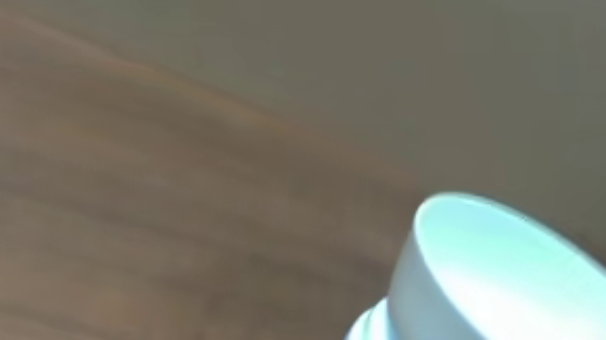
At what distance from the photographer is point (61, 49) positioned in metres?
0.557

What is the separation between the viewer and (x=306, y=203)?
536 millimetres

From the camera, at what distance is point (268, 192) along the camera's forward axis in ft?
1.713

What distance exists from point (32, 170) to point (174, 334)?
0.464ft

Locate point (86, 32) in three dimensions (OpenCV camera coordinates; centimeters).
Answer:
(-19.0, -12.1, 58.9)

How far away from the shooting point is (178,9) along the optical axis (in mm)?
588

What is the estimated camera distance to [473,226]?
0.416 m

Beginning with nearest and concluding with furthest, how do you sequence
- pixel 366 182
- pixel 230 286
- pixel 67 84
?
pixel 230 286 < pixel 67 84 < pixel 366 182

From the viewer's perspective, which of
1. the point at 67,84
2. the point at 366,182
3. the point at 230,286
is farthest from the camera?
the point at 366,182

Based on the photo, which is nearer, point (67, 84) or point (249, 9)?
point (67, 84)

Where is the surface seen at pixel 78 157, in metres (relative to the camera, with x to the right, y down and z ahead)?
(-0.148, -0.008, 0.444)

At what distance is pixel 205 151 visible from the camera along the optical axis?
0.529 metres

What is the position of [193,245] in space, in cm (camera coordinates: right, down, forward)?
(-6.9, 4.7, 42.4)

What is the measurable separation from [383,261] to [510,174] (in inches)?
10.07

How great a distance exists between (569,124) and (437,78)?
152 mm

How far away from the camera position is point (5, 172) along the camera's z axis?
399 millimetres

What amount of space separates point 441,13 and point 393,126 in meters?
0.118

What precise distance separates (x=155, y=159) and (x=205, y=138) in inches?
2.65

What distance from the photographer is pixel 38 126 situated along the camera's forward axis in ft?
1.486

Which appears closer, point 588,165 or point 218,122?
point 218,122

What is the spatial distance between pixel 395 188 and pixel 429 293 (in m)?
0.321

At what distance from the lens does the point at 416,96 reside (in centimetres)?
65.4
